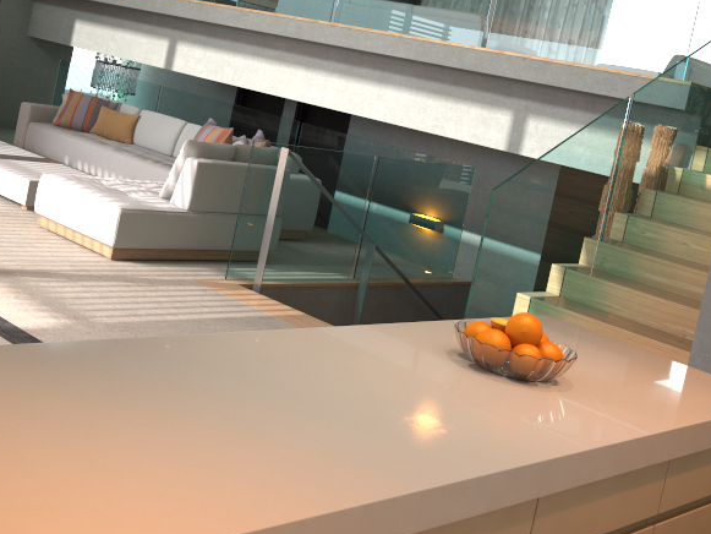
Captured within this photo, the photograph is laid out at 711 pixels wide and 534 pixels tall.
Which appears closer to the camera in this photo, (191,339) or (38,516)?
(38,516)

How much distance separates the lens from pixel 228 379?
2268 millimetres

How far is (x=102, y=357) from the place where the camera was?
222cm

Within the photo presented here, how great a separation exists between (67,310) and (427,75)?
4377 millimetres

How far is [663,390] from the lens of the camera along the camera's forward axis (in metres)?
3.06

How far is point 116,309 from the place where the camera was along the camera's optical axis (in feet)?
20.0

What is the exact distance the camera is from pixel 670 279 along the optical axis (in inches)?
256

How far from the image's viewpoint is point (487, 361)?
278 centimetres

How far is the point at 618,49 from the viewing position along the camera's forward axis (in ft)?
26.1

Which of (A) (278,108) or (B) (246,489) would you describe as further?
(A) (278,108)

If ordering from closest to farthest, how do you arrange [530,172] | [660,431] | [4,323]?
[660,431] < [4,323] < [530,172]

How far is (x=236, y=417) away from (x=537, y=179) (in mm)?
4269

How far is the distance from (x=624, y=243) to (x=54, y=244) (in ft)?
12.4

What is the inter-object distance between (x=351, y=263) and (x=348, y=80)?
2.07 m

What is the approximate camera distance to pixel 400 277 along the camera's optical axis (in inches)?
344

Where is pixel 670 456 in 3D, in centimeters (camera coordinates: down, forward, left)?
(44, 271, -74)

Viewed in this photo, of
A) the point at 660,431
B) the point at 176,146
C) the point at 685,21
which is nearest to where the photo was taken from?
the point at 660,431

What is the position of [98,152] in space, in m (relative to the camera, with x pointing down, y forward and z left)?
(-1.07, 10.12, 2.44)

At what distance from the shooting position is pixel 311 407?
222 centimetres

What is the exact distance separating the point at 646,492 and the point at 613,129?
13.8ft

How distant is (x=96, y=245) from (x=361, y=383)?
5.22 metres

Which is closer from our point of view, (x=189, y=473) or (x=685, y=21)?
(x=189, y=473)

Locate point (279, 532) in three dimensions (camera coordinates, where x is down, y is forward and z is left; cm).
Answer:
(39, 166, 11)
